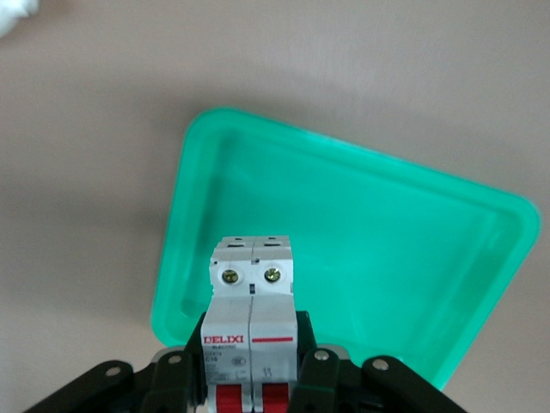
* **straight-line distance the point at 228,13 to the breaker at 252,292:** 241 millimeters.
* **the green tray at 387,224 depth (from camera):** 338 millimeters.
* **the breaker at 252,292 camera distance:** 144 millimeters.
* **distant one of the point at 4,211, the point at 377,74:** The point at 4,211.
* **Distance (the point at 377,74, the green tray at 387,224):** 144 millimeters.
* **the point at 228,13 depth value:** 276 millimeters.
